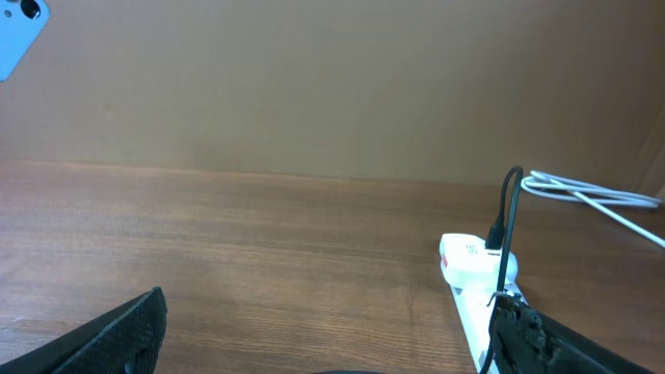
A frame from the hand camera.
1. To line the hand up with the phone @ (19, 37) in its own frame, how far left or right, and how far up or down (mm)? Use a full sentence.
To line the gripper up with the phone @ (19, 37) in its own frame, it should move 210 mm left and 68 mm up.
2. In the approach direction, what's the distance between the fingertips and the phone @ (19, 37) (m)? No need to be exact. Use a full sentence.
Counting only the direction the gripper points, the phone @ (19, 37) is ahead of the jaw tips by 0.17 m.
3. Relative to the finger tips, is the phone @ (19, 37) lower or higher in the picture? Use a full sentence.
In the picture, the phone @ (19, 37) appears higher than the finger tips.
